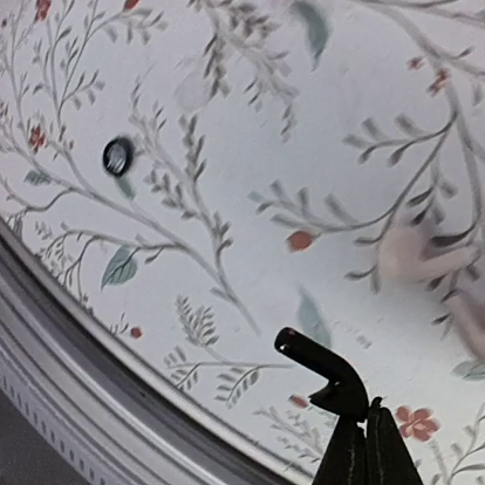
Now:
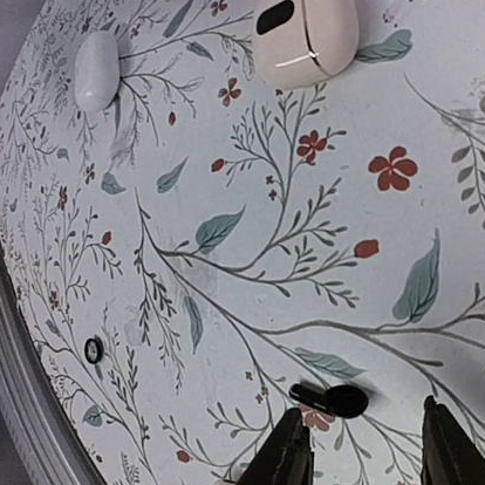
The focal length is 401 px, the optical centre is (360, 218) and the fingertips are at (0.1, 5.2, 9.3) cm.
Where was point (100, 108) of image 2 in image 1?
out of view
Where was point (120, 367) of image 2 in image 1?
[168, 157]
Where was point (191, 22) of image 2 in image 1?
out of view
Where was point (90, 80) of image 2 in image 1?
out of view
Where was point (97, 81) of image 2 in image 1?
out of view
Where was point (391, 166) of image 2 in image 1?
out of view
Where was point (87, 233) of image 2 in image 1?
[93, 16]
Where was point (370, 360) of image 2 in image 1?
out of view
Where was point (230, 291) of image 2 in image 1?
out of view
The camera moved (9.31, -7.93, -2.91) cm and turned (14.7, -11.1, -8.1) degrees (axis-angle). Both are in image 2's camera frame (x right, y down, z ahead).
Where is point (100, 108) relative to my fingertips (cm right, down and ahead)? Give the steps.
In image 1: out of view, so can't triangulate
Depth ≈ 21.8 cm
Right of the camera ≈ -17.1 cm
Down from the camera ≈ -7.3 cm
Offset = (right, down, depth) - fingertips = (-17.1, -7.3, 21.8) - (0.1, 5.2, 9.3) = (-17.2, -12.5, 12.5) cm
Would closing now pinch that exact spot? no
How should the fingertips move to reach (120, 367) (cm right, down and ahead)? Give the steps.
In image 1: (168, 157)
Lens distortion: too large to triangulate
Depth ≈ 19.2 cm
Right of the camera ≈ -13.9 cm
Down from the camera ≈ 8.6 cm
Offset = (right, down, depth) - fingertips = (-13.9, 8.6, 19.2) - (0.1, 5.2, 9.3) = (-14.0, 3.4, 9.9) cm
Would closing now pinch that exact spot? no
